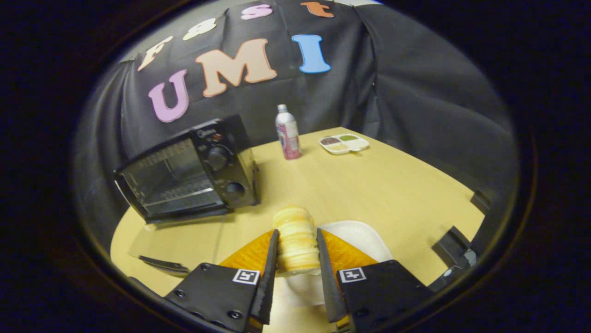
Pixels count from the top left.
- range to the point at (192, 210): 10.4 inches
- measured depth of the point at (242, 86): 21.4 inches
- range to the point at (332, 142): 20.7 inches
